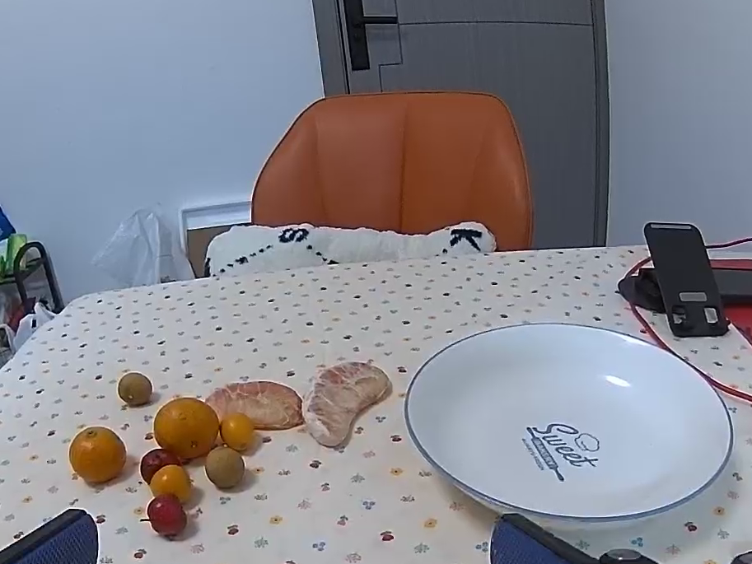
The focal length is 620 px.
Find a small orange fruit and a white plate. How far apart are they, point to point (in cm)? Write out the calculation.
Small orange fruit: at (97, 455), depth ≈ 39.1 cm
White plate: at (568, 421), depth ≈ 38.2 cm
Difference across the image ≈ 31.4 cm
Depth difference = 39.1 − 38.2 = 0.9 cm
Total distance = √(difference across the image² + depth difference²) = √(31.4² + 0.9²) = 31.4 cm
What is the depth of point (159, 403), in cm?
48.3
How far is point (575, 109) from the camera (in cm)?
164.8
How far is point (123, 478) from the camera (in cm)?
40.3
